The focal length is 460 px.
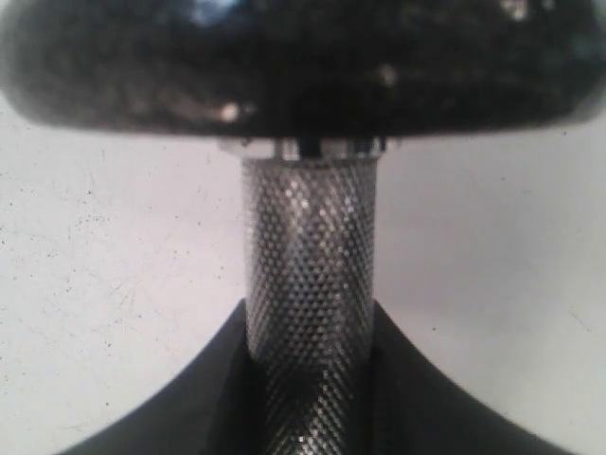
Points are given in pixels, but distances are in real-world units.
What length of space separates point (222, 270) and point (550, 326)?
0.10 m

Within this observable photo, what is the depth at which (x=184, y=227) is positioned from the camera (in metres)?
0.16

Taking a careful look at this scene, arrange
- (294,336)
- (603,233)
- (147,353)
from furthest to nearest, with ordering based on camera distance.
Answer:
(147,353) > (603,233) > (294,336)

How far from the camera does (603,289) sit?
0.14 meters

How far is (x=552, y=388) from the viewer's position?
143 millimetres

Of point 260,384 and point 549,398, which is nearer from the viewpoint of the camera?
point 260,384

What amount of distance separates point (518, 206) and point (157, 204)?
4.63 inches

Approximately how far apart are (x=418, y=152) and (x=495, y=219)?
0.03 meters

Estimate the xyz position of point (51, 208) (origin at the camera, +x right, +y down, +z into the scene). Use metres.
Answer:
(-0.090, 0.001, 0.169)

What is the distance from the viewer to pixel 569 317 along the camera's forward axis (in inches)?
5.57

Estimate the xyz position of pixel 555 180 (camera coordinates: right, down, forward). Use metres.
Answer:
(0.077, -0.008, 0.143)

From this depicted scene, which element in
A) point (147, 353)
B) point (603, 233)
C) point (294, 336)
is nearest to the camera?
point (294, 336)

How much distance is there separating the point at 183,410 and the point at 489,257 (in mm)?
108

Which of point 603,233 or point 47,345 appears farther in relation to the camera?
point 47,345

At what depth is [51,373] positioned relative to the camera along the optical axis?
0.17 meters

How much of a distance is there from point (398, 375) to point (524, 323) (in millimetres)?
80

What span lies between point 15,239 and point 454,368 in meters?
0.16

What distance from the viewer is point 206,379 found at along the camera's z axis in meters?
0.08

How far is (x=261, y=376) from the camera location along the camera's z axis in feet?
0.31

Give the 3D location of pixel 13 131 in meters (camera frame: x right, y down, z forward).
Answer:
(-0.109, -0.028, 0.179)

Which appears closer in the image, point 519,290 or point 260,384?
point 260,384

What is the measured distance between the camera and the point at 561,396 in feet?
0.47

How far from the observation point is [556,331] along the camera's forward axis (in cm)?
14.2
